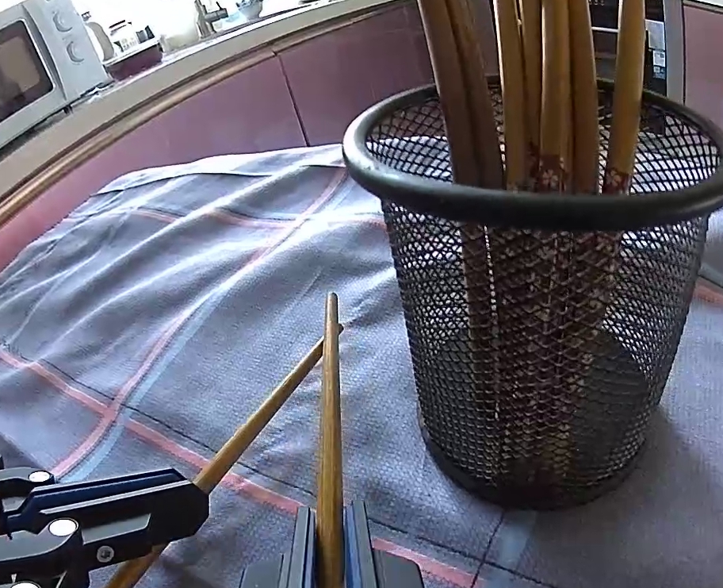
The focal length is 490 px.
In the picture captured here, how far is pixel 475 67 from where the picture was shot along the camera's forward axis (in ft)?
0.404

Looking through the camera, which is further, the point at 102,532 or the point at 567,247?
the point at 102,532

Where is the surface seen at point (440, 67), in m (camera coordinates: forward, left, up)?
(0.124, -0.022, 0.063)

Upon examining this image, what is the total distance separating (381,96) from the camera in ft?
4.351

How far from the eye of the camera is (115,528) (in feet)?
0.342

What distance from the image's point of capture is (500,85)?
0.428 feet

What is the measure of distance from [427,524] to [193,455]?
0.296 ft

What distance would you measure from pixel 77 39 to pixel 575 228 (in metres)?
0.991

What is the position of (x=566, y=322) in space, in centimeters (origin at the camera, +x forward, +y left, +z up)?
(8.4, -3.8, -0.4)

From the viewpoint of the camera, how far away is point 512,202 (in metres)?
0.069

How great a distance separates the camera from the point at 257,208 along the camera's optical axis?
1.007ft

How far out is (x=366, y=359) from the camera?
18.3 centimetres

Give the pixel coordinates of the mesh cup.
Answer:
(545, 329)

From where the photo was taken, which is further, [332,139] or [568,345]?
[332,139]

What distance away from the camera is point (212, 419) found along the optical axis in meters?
0.175

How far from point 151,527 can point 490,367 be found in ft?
0.317

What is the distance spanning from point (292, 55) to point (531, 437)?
104.4cm

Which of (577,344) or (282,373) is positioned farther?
(282,373)
